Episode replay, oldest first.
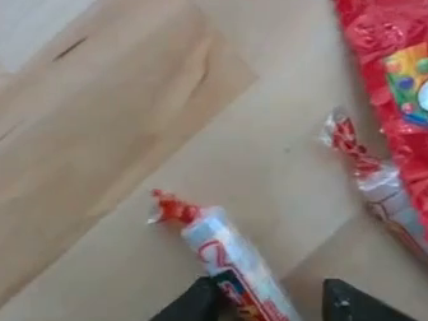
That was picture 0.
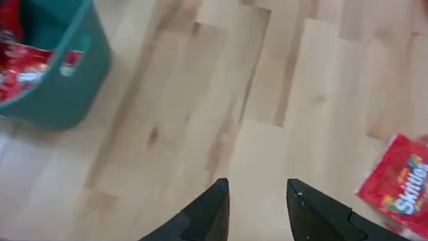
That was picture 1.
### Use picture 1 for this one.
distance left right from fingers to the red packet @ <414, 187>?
right: 0.158 meters

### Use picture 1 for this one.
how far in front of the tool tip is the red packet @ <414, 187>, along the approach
approximately 0.114 meters

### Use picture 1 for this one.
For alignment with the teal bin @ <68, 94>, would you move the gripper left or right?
left

